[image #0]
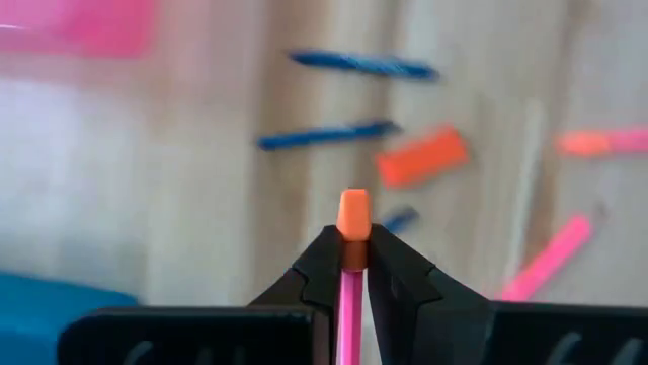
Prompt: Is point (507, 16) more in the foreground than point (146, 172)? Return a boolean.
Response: True

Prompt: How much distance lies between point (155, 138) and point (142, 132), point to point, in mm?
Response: From point (155, 138) to point (142, 132) it is 11mm.

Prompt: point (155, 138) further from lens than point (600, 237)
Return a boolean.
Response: True

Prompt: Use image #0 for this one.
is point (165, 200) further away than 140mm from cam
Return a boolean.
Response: True

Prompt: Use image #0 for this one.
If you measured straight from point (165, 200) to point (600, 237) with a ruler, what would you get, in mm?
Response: The direct distance between point (165, 200) and point (600, 237) works out to 275mm.

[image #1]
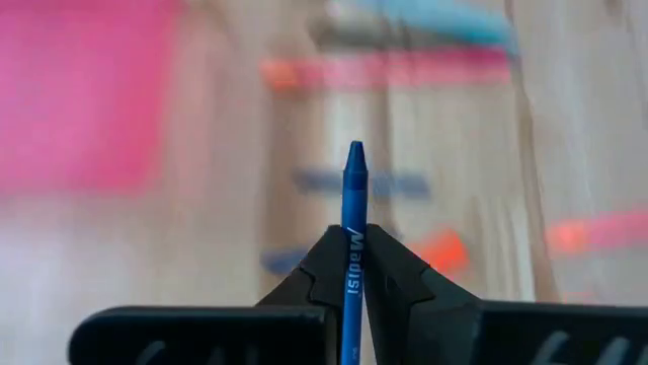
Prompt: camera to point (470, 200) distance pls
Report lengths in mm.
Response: Point (470, 200) sits 218mm from the camera.

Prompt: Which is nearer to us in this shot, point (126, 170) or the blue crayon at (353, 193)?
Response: Between point (126, 170) and the blue crayon at (353, 193), the lens is nearest to the blue crayon at (353, 193).

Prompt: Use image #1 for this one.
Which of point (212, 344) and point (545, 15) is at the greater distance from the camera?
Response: Of point (212, 344) and point (545, 15), the one farther from the camera is point (545, 15).

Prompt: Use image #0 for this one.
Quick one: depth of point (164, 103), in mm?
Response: Along the camera's viewing axis, point (164, 103) is 221mm out.

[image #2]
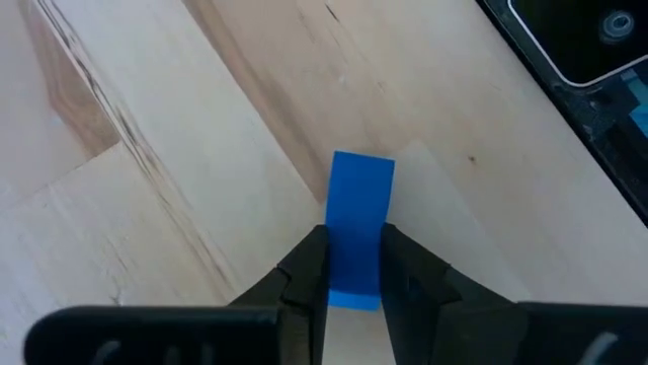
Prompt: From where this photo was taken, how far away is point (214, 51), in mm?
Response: The picture puts point (214, 51) at a depth of 114mm.

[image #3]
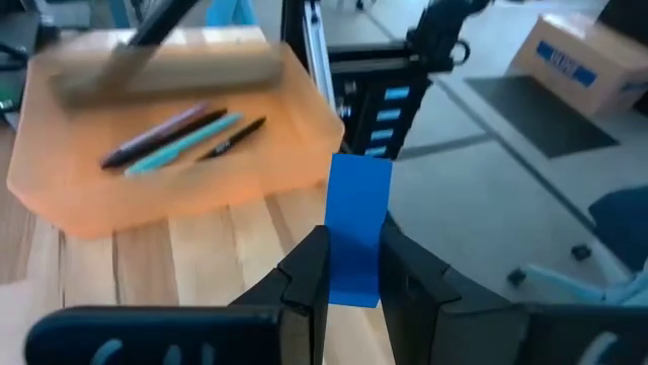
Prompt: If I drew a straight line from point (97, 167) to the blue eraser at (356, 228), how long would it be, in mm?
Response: In the real scene, point (97, 167) and the blue eraser at (356, 228) are separated by 319mm, point to point.

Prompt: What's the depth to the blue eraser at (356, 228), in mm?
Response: Measured from the camera, the blue eraser at (356, 228) is 98mm away.

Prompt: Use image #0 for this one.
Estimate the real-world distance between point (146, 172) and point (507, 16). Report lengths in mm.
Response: In the real scene, point (146, 172) and point (507, 16) are separated by 251mm, point to point.

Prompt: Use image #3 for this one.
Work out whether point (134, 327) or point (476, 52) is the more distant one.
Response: Comparing point (134, 327) with point (476, 52), the object at greater depth is point (476, 52).

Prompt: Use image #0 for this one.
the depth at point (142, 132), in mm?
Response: In camera coordinates, point (142, 132) has a depth of 225mm.

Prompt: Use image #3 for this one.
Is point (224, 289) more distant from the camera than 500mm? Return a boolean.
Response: False

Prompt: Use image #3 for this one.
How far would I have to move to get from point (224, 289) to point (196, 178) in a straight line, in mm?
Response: The distance of point (224, 289) from point (196, 178) is about 91mm.

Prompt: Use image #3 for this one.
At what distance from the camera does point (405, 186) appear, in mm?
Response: From where the picture was taken, point (405, 186) is about 1578mm away.

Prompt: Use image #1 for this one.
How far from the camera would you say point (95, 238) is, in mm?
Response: Point (95, 238) lies at roughly 219mm from the camera.

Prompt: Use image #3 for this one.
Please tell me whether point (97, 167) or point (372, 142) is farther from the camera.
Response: Looking at point (97, 167) and point (372, 142), the one further back is point (372, 142).

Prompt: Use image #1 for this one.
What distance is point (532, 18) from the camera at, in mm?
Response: Point (532, 18) appears at a camera distance of 245mm.

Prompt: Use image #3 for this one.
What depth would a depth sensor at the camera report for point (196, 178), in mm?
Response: Point (196, 178) appears at a camera distance of 267mm.

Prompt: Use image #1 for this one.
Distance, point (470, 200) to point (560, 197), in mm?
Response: A straight line from point (470, 200) to point (560, 197) would be 60mm long.

